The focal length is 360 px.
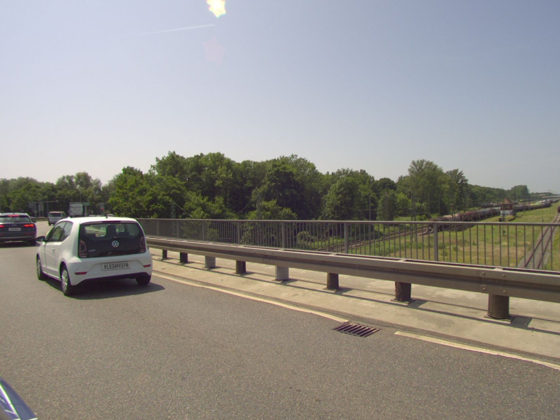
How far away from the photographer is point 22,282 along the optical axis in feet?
27.5

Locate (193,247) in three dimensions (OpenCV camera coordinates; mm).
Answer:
(-2169, 901, 9104)

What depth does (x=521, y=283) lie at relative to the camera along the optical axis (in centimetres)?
4228

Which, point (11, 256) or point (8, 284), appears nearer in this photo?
point (8, 284)

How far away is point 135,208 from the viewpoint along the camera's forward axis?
7009cm

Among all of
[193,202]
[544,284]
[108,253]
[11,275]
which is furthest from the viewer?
[193,202]

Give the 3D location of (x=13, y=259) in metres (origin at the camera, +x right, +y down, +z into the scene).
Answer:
(-9.63, 1.73, 13.25)

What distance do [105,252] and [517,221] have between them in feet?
24.1

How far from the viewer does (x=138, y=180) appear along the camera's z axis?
76.8 m

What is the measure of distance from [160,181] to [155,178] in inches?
48.0

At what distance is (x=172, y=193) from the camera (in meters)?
78.1

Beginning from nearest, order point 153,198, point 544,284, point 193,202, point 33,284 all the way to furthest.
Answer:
point 33,284
point 544,284
point 153,198
point 193,202

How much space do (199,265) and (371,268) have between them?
154 feet

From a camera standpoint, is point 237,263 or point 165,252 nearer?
point 165,252

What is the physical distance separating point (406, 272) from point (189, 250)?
45.3 m

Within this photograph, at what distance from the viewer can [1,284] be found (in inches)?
323

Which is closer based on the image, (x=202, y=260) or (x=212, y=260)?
(x=212, y=260)

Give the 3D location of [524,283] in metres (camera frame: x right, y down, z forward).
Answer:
(28.93, 8.49, 42.12)

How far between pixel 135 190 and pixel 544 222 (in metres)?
78.2

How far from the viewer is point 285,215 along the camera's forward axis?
79.2m

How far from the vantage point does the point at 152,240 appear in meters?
6.59

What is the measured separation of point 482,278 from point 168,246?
45797 mm

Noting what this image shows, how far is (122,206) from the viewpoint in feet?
225
